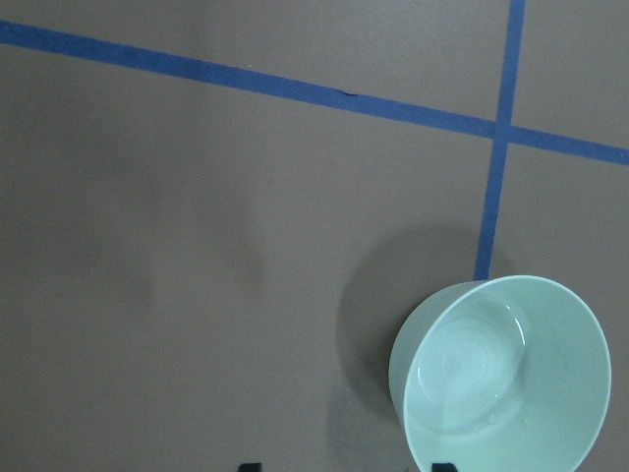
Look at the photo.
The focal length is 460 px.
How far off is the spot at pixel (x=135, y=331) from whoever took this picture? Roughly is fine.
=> 9 inches or so.
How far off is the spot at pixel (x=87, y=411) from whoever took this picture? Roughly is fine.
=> 9 inches or so.
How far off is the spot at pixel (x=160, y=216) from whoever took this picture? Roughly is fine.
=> 9 inches or so.
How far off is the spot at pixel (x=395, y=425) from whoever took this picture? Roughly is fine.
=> 10 inches or so.
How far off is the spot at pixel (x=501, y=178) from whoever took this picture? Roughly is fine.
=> 11 inches or so.
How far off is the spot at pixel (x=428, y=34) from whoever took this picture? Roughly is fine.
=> 10 inches or so.
